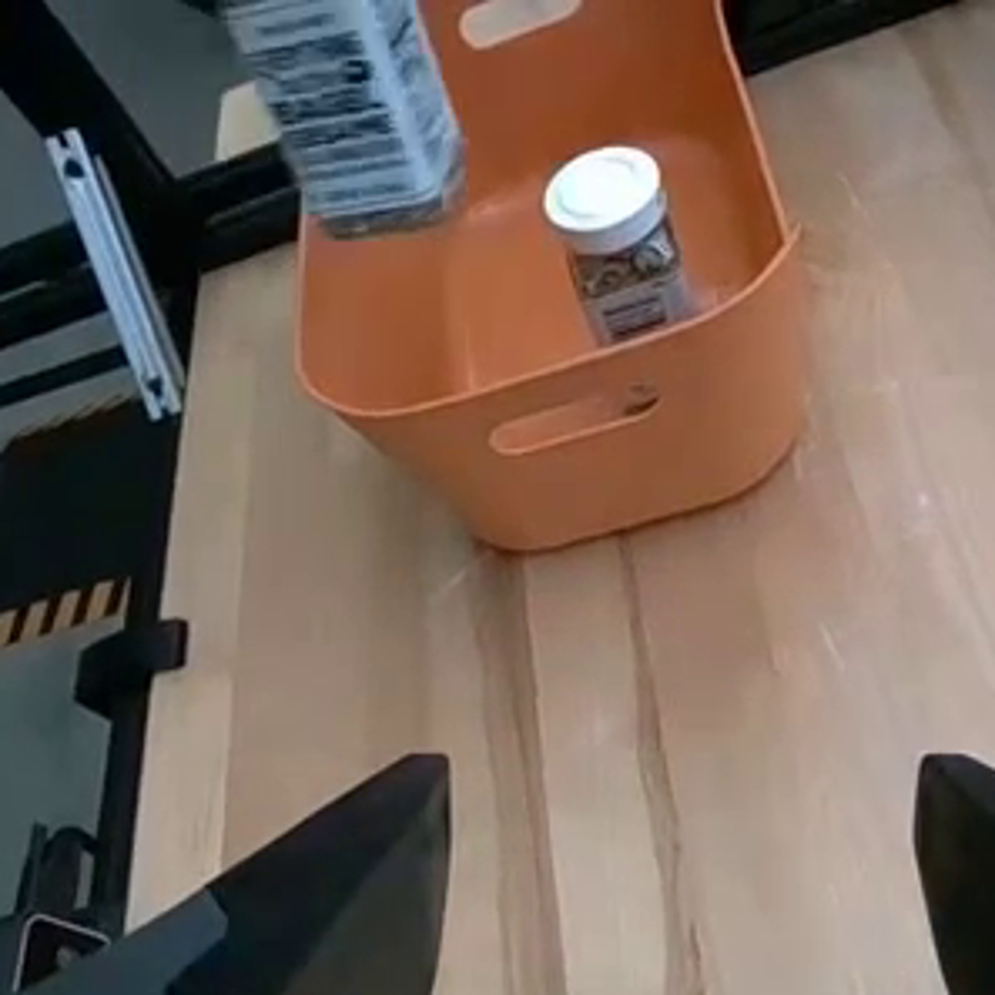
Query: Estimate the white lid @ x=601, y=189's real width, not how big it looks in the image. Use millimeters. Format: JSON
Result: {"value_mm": 43}
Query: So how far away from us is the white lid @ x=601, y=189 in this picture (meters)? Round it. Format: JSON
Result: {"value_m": 0.40}
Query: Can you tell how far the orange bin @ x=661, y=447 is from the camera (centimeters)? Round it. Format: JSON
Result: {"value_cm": 40}
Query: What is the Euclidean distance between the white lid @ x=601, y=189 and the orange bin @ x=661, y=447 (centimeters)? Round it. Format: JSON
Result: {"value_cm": 10}
